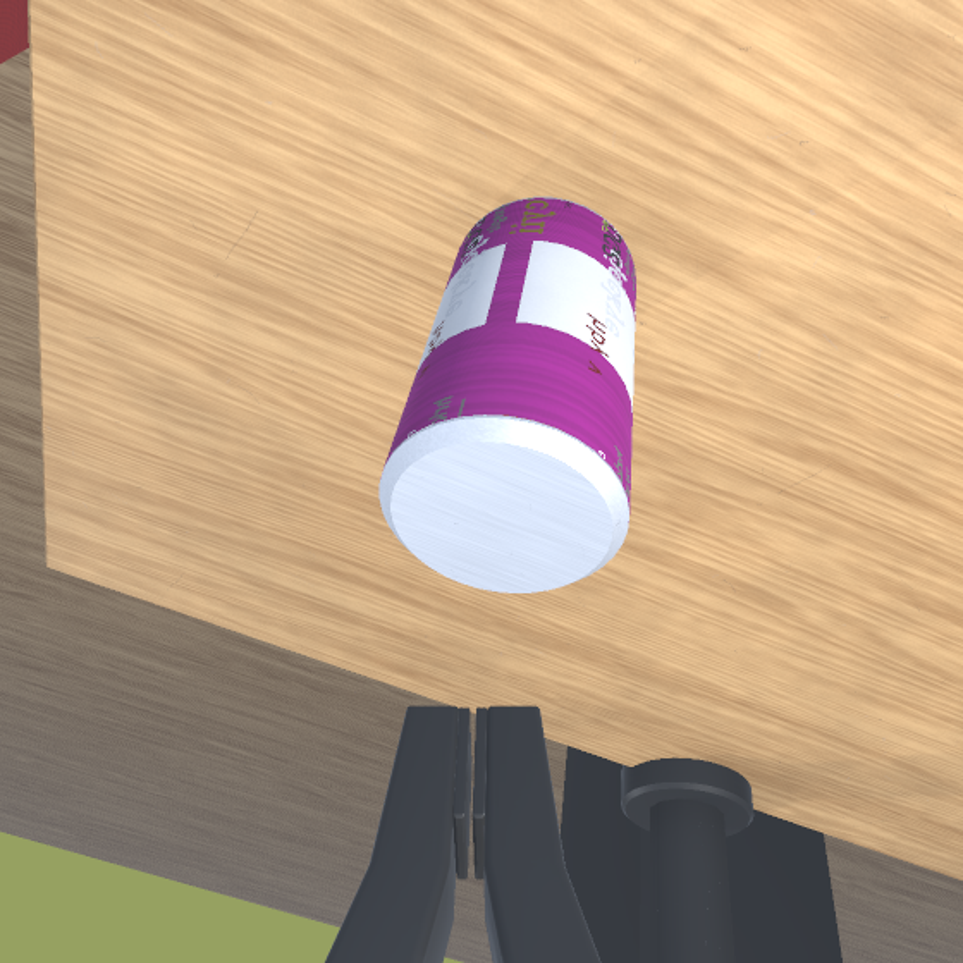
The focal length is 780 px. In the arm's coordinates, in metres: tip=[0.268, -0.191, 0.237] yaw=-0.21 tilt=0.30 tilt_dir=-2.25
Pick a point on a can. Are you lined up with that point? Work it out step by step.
Can: at (521, 406)
Going straight down, the gripper lands at: (569, 177)
Gap right in the picture ~ -0.003 m
Gap up in the picture ~ -0.005 m
Picture right, in the arm's axes = (cos(yaw), sin(yaw)) = (cos(-0.21), sin(-0.21)) = (0.978, -0.208)
Picture up, in the arm's axes = (-sin(yaw), cos(yaw)) = (0.208, 0.978)
Move = gap right * picture right + gap up * picture up = -0.003 * (0.978, -0.208) + (-0.005) * (0.208, 0.978) = (-0.004, -0.004) m
New position = tip + move = (0.268, -0.191) + (-0.004, -0.004) = (0.264, -0.195) m
Length of the move = sqrt((-0.004)**2 + (-0.004)**2) = 0.006 m
Lined up (within 0.02 m)? 0.006 < 0.02, so yes
